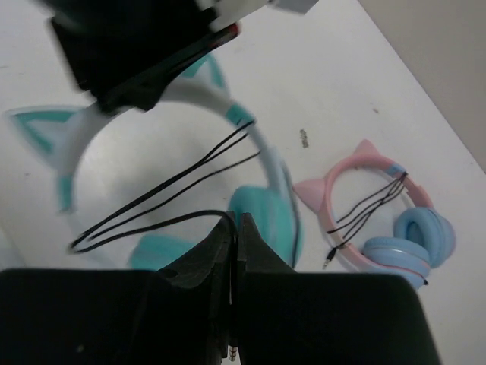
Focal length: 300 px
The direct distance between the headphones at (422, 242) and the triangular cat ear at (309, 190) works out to seventeen centimetres.
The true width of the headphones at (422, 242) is nineteen centimetres.
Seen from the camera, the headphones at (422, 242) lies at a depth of forty-one centimetres.
